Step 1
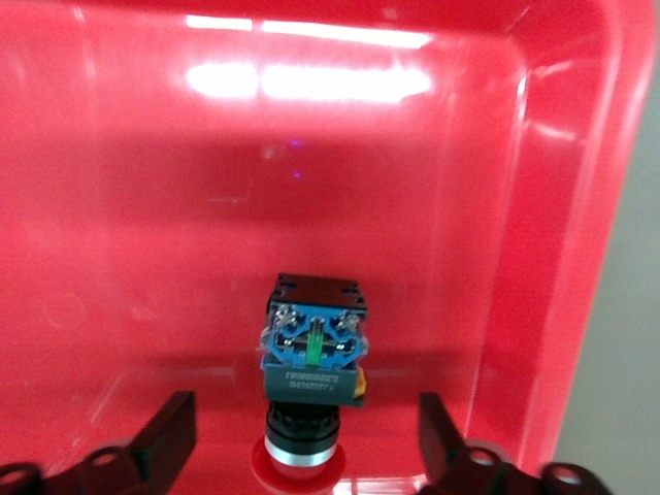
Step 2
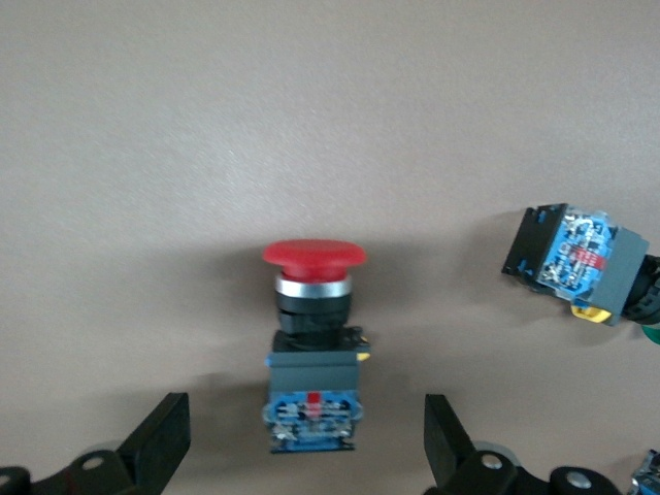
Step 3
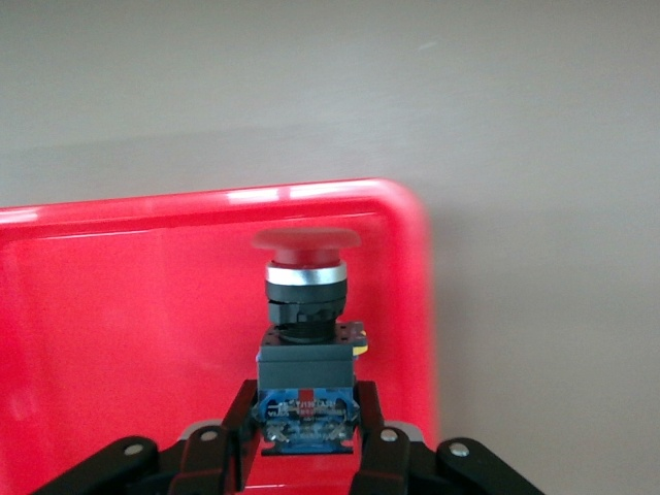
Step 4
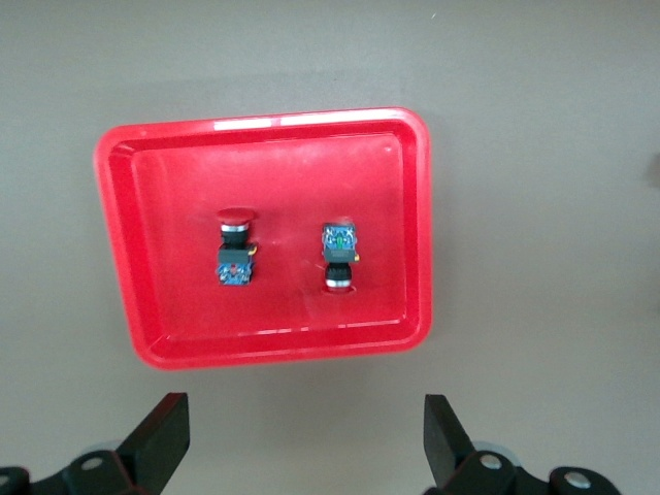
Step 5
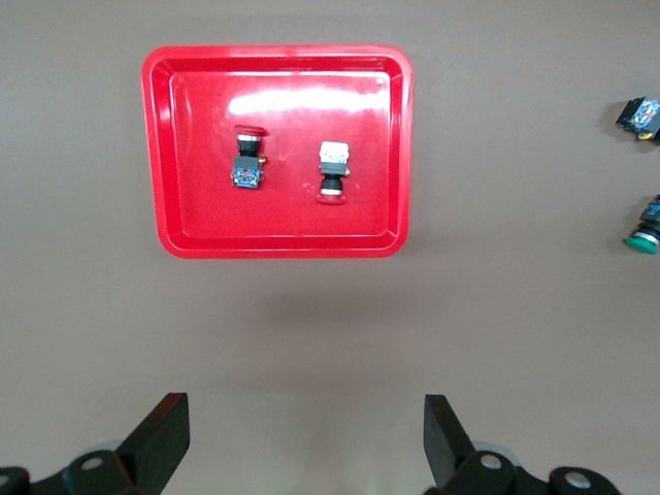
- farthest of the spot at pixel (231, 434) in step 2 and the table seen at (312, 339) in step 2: The spot at pixel (231, 434) in step 2.
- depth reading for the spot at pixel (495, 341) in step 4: 19 in.
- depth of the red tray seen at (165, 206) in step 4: 17 in.
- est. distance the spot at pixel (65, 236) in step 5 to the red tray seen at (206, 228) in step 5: 8 in.
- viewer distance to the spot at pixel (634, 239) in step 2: 6 in.
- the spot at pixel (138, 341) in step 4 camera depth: 17 in.
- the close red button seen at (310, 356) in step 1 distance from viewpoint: 5 in.
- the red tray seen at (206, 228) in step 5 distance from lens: 22 in.
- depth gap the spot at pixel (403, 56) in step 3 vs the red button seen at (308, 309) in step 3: 5 in.
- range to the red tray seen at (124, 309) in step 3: 12 in.
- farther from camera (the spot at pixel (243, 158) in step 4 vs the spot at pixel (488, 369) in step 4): The spot at pixel (488, 369) in step 4.
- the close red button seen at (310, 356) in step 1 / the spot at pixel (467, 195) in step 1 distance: 3 in.
